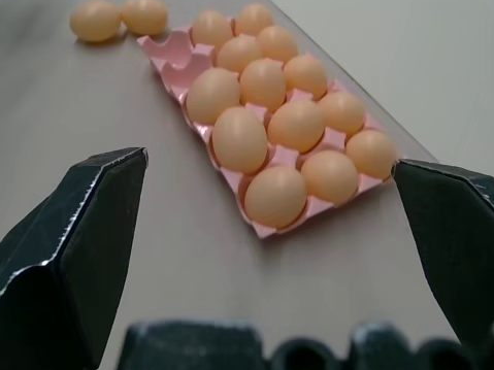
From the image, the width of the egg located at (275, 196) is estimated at 40 mm.
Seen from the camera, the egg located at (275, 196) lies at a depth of 265 mm.
